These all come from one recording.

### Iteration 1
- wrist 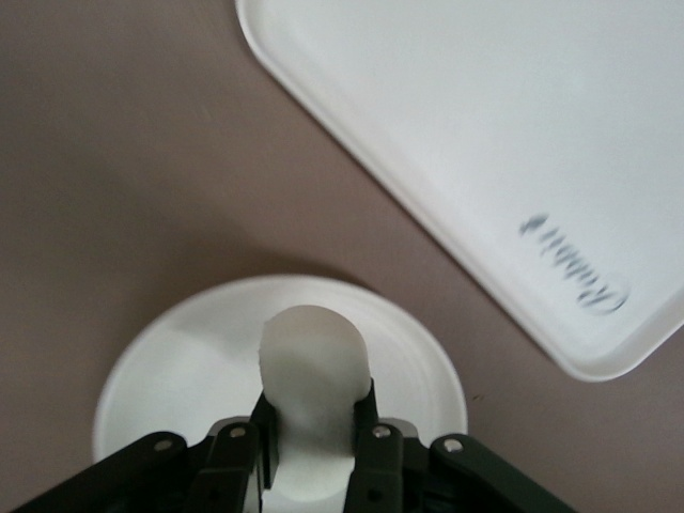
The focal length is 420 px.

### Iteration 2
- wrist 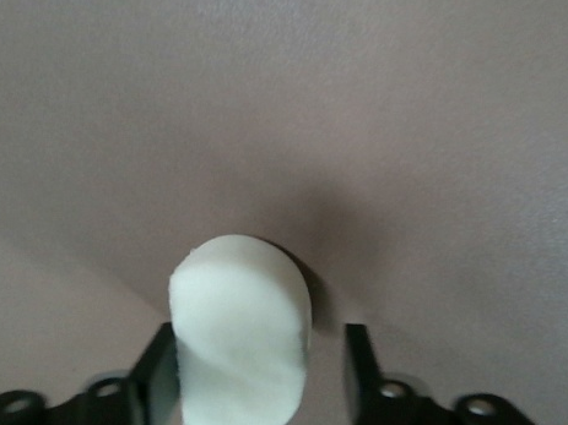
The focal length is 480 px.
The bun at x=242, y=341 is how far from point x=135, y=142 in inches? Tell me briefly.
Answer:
The distance of point x=135, y=142 from the bun at x=242, y=341 is about 3.1 inches.
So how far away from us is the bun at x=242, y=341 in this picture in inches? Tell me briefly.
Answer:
The distance between the lens and the bun at x=242, y=341 is 5.6 inches.
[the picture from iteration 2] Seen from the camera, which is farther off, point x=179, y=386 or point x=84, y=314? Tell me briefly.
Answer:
Checking point x=179, y=386 against point x=84, y=314, the farther from the camera turns out to be point x=84, y=314.
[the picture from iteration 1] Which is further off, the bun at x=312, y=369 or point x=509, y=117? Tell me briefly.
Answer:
Of the bun at x=312, y=369 and point x=509, y=117, the one farther from the camera is point x=509, y=117.
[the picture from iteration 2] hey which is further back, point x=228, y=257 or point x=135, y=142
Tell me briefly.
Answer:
From the camera's viewpoint, the farther of point x=228, y=257 and point x=135, y=142 is point x=135, y=142.
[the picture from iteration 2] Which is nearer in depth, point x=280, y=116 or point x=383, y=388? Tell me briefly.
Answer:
Looking at point x=280, y=116 and point x=383, y=388, what sits nearer the lens is point x=383, y=388.
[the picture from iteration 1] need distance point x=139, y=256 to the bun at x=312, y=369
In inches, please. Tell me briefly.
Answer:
As the crow flies, point x=139, y=256 to the bun at x=312, y=369 is 5.1 inches.
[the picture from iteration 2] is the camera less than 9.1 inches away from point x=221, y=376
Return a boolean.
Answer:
true
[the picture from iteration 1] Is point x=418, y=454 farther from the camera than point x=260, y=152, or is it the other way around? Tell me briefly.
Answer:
For point x=418, y=454 versus point x=260, y=152, the deeper object is point x=260, y=152.
